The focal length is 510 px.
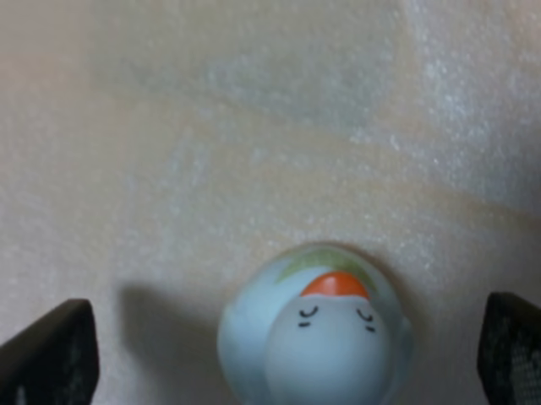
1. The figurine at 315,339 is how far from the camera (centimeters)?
9.5 cm
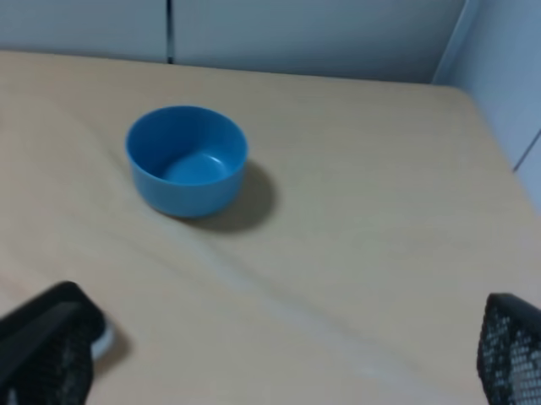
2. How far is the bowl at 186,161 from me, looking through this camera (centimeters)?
53.5 cm
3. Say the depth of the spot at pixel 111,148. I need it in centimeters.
53.5 cm
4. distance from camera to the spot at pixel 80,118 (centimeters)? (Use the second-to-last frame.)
11.8 cm
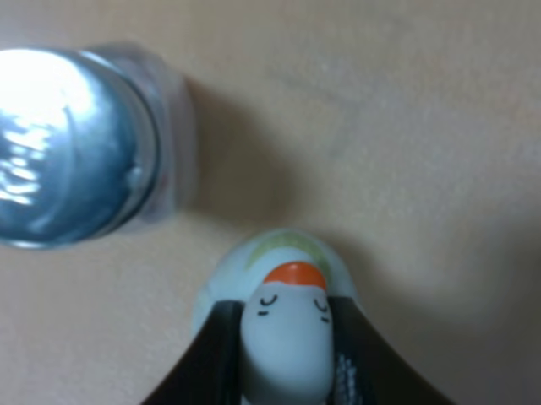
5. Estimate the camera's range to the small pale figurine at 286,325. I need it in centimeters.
9.6 cm
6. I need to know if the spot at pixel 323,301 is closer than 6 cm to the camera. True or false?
false
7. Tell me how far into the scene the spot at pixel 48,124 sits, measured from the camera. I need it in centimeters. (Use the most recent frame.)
7.6 cm
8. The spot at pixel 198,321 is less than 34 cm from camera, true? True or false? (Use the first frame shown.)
true
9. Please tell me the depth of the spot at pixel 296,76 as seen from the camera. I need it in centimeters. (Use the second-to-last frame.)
67.4 cm
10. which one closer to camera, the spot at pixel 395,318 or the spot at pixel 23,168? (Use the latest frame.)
the spot at pixel 23,168
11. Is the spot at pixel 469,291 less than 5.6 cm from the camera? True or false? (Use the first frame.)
false
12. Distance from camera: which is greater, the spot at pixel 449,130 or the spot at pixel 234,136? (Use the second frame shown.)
the spot at pixel 449,130
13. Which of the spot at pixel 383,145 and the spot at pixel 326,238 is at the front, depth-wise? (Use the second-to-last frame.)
the spot at pixel 326,238
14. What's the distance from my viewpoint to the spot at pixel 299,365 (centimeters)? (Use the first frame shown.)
9.5 cm
